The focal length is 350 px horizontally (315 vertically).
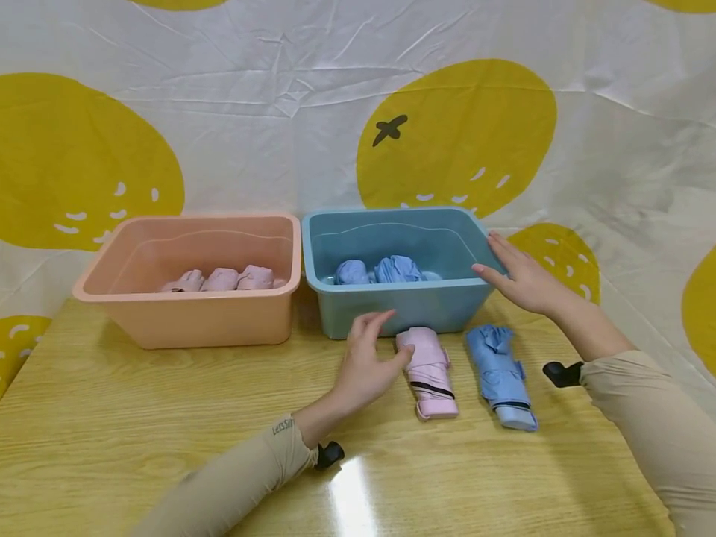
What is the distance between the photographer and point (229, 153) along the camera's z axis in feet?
1.744

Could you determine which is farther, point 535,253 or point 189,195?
point 535,253

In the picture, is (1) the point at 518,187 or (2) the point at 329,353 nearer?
(2) the point at 329,353

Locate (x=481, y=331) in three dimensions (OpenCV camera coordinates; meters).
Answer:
(0.203, 0.118, 0.599)

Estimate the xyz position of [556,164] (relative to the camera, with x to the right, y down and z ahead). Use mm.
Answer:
(356, -208, 660)

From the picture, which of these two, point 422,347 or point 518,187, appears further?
point 518,187

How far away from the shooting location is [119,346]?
1.883 ft

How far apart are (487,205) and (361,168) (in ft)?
0.883

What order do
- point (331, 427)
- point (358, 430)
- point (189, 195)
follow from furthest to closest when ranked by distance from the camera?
point (189, 195), point (358, 430), point (331, 427)

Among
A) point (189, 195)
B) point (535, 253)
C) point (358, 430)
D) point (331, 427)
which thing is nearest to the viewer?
point (331, 427)

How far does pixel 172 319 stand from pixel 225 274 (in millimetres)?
145

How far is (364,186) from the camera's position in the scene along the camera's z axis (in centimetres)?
62.9

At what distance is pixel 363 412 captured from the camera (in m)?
0.536

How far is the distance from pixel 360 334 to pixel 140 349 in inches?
15.75

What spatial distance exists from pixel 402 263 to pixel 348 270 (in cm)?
10.8

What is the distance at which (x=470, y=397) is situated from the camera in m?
0.562

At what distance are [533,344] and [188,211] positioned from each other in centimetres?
67.8

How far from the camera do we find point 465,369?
0.605m

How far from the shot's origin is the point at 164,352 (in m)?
0.576

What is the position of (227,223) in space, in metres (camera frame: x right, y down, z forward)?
(-0.252, -0.097, 0.646)

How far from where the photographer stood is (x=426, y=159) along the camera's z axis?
0.603m

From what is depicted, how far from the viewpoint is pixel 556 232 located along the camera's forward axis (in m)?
0.744

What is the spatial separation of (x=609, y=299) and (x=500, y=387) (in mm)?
295
